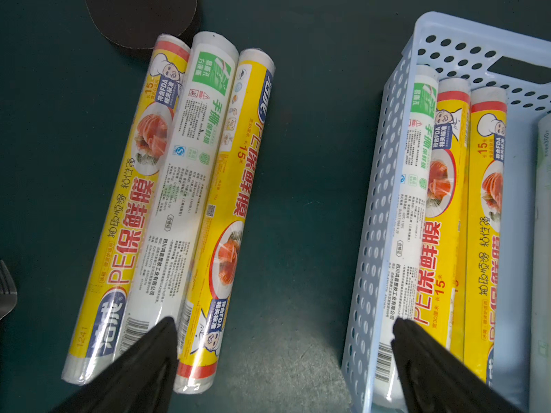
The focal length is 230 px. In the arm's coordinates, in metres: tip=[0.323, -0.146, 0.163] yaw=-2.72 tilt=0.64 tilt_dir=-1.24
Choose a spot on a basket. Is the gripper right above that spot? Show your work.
Basket: pixel (459, 45)
Spot straight below the gripper: (279, 279)
Offset right in the image ≈ 0.163 m
Offset up in the image ≈ 0.203 m
Image right, in the arm's axes = (cos(yaw), sin(yaw)) = (cos(-2.72), sin(-2.72)) = (-0.912, -0.409)
Image up, in the arm's axes = (-sin(yaw), cos(yaw)) = (0.409, -0.912)
Move = offset right × image right + offset up × image up = 0.163 × (-0.912, -0.409) + 0.203 × (0.409, -0.912) = (-0.066, -0.252) m
New position = tip + move = (0.323, -0.146) + (-0.066, -0.252) = (0.257, -0.398) m
Distance to move = √((-0.066)² + (-0.252)²) = 0.260 m
Lined up (within 0.02 m)? 0.260 ≥ 0.02, so no
